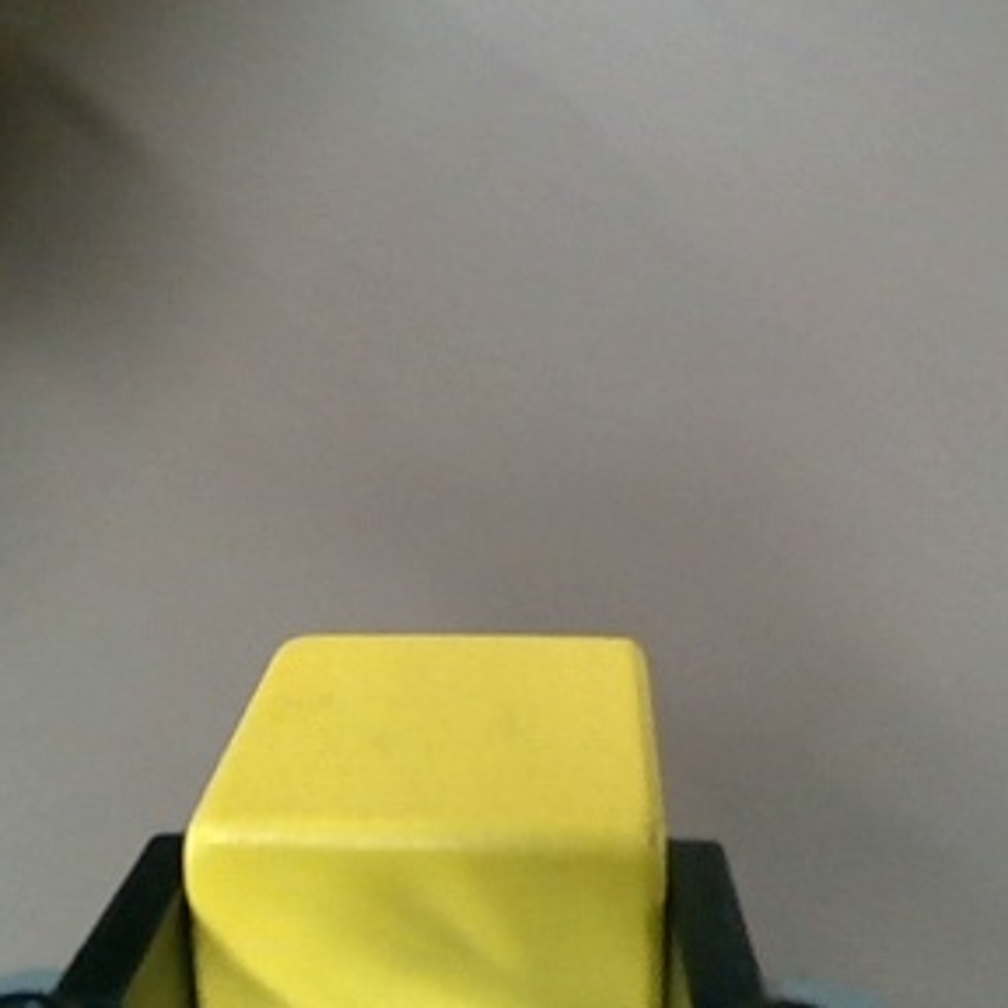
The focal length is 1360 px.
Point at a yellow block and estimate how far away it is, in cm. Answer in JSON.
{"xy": [428, 922], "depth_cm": 13.5}
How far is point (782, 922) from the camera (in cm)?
42.9
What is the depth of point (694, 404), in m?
0.40
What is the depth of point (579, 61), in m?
0.39
